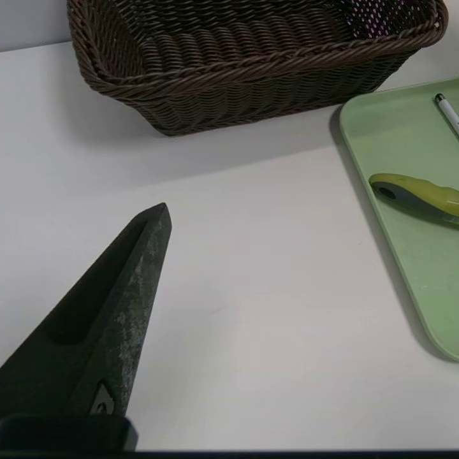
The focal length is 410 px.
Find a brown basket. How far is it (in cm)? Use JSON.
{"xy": [184, 71], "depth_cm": 30.2}
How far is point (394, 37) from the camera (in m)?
0.326
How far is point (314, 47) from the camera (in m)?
0.317
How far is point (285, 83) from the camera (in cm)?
34.9
